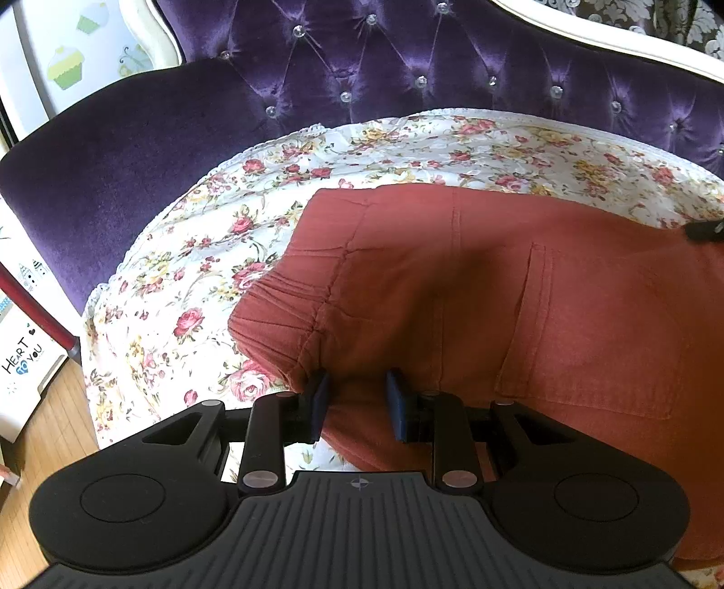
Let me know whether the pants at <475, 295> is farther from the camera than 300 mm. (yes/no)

no

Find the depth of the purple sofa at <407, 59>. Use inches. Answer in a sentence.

In camera coordinates, the purple sofa at <407, 59> has a depth of 14.1 in.

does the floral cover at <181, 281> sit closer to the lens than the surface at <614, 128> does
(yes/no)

yes

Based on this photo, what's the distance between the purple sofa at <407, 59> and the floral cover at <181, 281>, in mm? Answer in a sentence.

The Euclidean distance from the purple sofa at <407, 59> to the floral cover at <181, 281> measures 388 mm.

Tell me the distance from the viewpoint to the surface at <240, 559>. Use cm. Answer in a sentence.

The estimated depth of the surface at <240, 559> from the camera is 4.0 cm.

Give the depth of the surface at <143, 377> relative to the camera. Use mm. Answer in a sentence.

In camera coordinates, the surface at <143, 377> has a depth of 197 mm.

